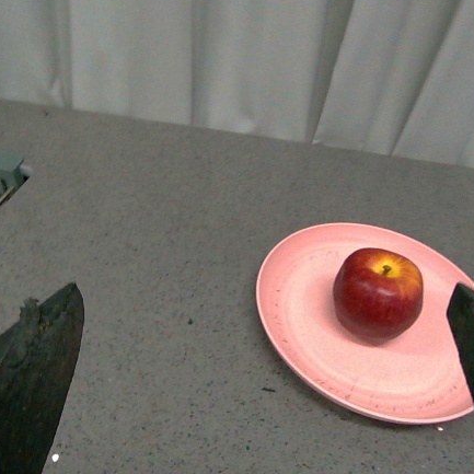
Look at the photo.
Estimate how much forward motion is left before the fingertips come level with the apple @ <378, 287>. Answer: Around 0.206 metres forward.
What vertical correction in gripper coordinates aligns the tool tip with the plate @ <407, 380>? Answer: The gripper should go 0.243 metres down.
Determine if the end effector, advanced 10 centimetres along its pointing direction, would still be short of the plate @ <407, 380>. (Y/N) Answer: Y.
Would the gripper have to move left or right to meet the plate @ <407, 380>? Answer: Easy: right.
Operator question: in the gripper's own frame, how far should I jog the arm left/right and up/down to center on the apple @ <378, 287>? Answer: Go 0.121 metres right and 0.164 metres down.
